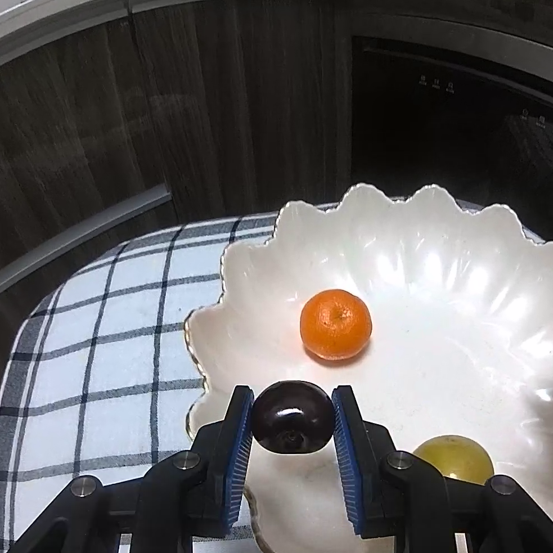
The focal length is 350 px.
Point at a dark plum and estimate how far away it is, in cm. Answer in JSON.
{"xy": [294, 413], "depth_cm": 10.7}
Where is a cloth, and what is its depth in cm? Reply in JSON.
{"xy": [100, 386], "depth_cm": 22.8}
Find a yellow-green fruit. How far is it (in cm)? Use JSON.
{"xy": [457, 457], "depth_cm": 13.6}
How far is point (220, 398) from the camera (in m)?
0.17
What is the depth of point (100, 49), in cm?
33.9
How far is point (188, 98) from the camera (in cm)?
47.8
